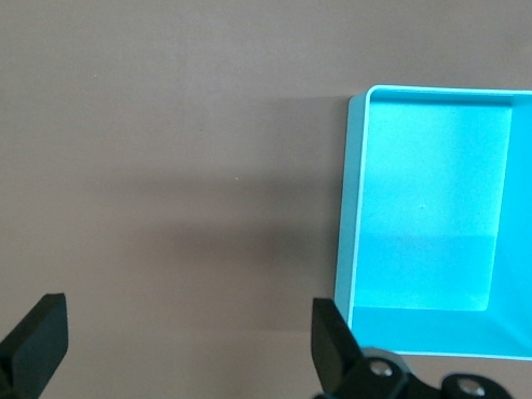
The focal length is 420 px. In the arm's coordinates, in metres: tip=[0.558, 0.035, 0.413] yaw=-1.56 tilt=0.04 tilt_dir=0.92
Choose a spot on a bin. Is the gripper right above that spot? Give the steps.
Bin: pixel (348, 208)
Going straight down, the gripper lands at: (220, 172)
Gap right in the image ≈ 0.166 m
Gap up in the image ≈ -0.045 m
Image right, in the arm's axes = (cos(yaw), sin(yaw)) = (cos(-1.56), sin(-1.56)) = (0.011, -1.000)
Image up, in the arm's axes = (-sin(yaw), cos(yaw)) = (1.000, 0.011)
Move = gap right × image right + gap up × image up = 0.166 × (0.011, -1.000) + (-0.045) × (1.000, 0.011) = (-0.043, -0.166) m
Goal = tip + move = (0.558, 0.035) + (-0.043, -0.166) = (0.515, -0.131) m
Distance to move = √((-0.043)² + (-0.166)²) = 0.171 m
Lined up (within 0.02 m)? 0.171 ≥ 0.02, so no
